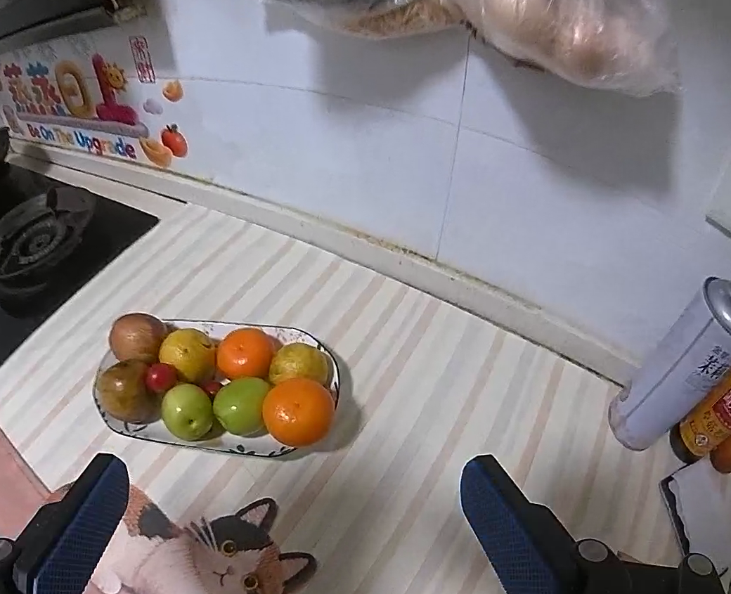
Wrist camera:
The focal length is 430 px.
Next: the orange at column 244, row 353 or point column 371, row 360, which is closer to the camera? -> the orange at column 244, row 353
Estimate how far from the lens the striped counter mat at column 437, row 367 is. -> 49.0 centimetres
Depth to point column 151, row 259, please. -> 58.9 centimetres
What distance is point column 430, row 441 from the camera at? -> 42.7 centimetres
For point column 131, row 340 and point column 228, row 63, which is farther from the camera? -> point column 228, row 63
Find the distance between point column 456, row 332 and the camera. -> 52.6 centimetres
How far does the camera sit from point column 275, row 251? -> 60.7 centimetres
